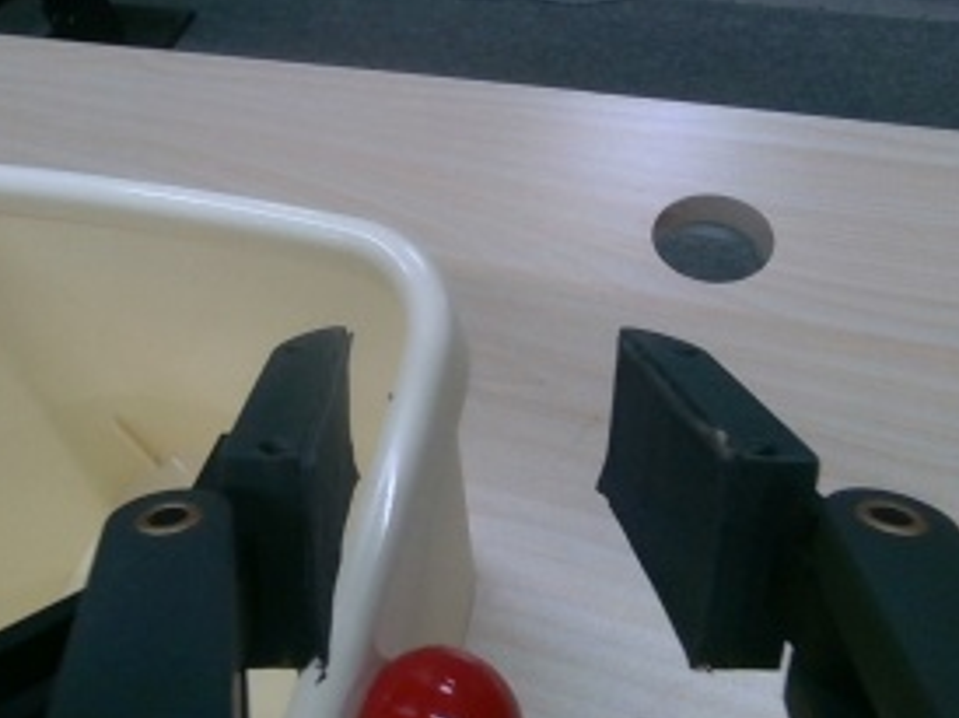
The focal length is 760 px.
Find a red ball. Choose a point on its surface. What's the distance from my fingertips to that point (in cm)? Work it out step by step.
Where the fingertips would meet: pixel (472, 381), depth ≈ 11.2 cm
Red ball: pixel (442, 712), depth ≈ 10.4 cm
Forward = object depth - fingertip depth = 10.4 - 11.2 = -0.8 cm
Right of the fingertips ≈ -0.5 cm
Down from the fingertips ≈ 4.5 cm
Total distance = √(forward² + right² + down²) = √((-0.8)² + (-0.5)² + 4.5²) = 4.6 cm
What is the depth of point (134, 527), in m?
0.065
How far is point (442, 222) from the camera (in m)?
0.354
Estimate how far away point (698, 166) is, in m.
0.351
